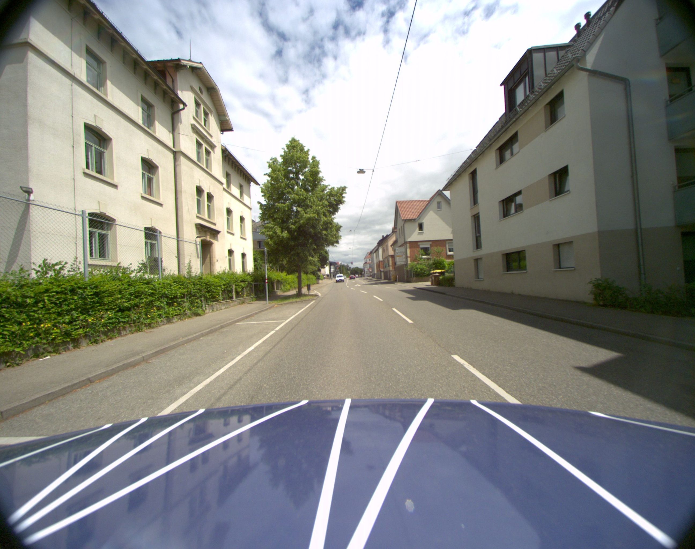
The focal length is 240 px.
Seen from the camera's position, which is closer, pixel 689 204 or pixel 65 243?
pixel 689 204

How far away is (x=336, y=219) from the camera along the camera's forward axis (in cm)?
1605

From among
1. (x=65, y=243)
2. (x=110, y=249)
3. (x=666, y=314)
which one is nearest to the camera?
(x=666, y=314)

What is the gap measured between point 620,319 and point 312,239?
15.1 m

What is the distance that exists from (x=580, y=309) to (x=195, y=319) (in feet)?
44.9

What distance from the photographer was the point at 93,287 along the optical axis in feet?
20.0

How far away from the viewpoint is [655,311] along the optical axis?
6.30 metres

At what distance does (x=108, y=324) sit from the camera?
6315 mm

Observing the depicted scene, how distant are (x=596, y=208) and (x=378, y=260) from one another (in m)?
56.8

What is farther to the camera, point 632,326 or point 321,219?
point 321,219

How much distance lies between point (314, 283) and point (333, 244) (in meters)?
24.6

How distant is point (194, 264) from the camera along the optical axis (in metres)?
16.1

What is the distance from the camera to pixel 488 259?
47.2 ft

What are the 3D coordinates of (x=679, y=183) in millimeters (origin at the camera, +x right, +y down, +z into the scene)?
(11218, -3177, 8284)

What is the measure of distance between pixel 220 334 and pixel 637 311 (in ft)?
39.5

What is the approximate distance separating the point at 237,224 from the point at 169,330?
1784cm

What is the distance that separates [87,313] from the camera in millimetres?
5809

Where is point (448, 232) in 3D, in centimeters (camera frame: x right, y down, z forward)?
(1299, -577, 3171)

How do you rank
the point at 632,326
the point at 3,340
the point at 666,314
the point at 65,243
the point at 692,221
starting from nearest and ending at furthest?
the point at 3,340 → the point at 632,326 → the point at 666,314 → the point at 692,221 → the point at 65,243

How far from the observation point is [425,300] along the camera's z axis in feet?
41.7

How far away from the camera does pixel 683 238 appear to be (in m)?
8.24

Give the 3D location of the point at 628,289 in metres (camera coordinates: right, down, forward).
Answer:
(9.12, 0.39, 7.96)
